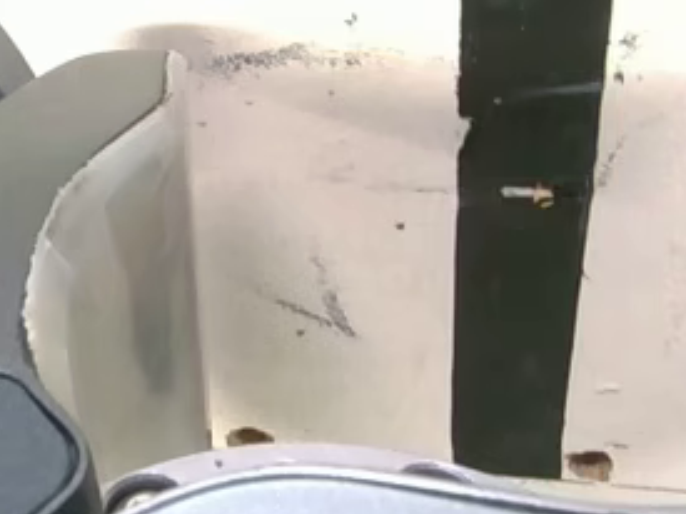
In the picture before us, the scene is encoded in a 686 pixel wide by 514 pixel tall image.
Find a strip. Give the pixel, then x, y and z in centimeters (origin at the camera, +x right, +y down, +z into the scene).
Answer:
(540, 26), at (2.7, -3.2, 13.9)

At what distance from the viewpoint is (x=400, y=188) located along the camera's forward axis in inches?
6.25

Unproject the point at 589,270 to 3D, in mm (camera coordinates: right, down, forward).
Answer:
(39, 2, 167)

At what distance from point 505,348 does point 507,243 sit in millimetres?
24

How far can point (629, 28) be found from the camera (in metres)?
0.139

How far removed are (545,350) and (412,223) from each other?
3.5cm

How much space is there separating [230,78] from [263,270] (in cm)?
3.9

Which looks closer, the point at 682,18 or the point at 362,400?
the point at 682,18

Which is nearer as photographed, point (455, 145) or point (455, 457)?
point (455, 145)

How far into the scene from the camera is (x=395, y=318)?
0.177 metres

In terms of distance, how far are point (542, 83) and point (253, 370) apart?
3.09 inches

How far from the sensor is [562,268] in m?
0.167

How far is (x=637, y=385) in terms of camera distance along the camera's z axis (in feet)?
0.600

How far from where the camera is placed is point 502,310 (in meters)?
0.174

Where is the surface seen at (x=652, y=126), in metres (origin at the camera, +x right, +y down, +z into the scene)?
(0.044, -0.019, 0.149)

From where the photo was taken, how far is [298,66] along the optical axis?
14.5 cm

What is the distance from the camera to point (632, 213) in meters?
0.159
